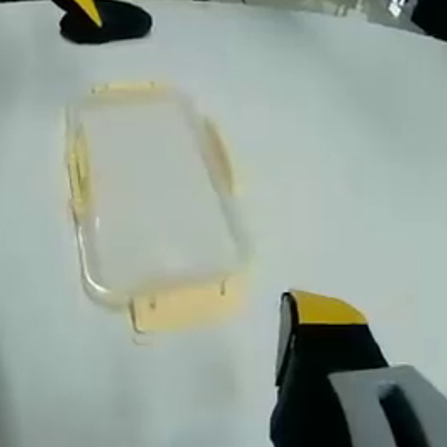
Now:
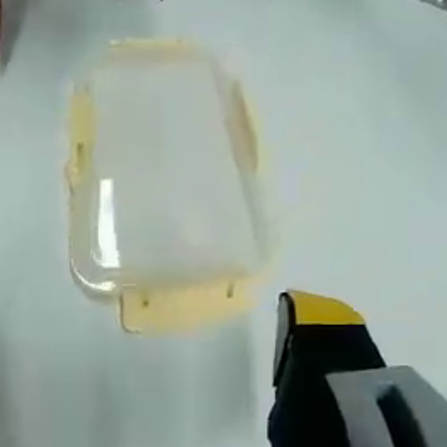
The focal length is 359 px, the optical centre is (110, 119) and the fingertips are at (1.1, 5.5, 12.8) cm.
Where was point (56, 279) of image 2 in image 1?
[66, 294]
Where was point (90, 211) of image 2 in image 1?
[94, 234]
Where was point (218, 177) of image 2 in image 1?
[200, 199]
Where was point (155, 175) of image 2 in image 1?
[146, 201]
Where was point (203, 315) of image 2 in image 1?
[201, 311]
